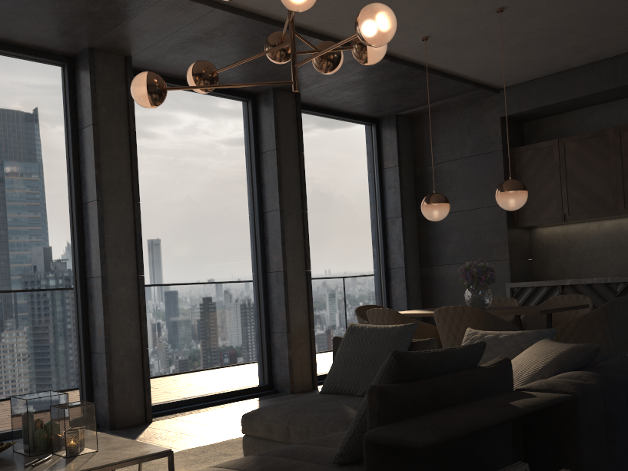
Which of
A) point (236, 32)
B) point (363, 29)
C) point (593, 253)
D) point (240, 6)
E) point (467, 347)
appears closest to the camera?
point (467, 347)

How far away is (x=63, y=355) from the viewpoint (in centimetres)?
529

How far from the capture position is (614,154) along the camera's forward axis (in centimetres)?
674

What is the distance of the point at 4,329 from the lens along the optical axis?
197 inches

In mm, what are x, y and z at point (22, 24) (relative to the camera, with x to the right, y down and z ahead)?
(-2076, -1495, 4935)

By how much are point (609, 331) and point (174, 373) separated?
3.59 metres

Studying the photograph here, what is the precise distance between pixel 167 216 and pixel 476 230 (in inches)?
138

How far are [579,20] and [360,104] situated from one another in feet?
8.35

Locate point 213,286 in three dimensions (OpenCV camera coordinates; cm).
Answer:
(-95, 49, 638)

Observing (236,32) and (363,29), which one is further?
(236,32)

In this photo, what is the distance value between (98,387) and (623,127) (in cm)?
540

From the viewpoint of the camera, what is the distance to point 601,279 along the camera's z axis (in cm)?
654

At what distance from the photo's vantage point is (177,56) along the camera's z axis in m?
5.76

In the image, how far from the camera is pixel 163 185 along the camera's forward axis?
611cm

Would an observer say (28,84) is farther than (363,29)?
Yes

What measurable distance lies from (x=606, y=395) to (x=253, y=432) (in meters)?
1.88

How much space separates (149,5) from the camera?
187 inches

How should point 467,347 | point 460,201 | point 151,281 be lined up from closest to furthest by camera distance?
point 467,347 < point 151,281 < point 460,201

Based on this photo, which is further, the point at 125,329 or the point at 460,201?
the point at 460,201

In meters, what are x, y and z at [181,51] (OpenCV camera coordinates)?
(-1.09, -1.49, 5.65)

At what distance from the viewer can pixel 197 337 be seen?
6189 mm

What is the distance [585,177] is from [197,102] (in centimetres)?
392

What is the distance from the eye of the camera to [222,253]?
21.3 feet
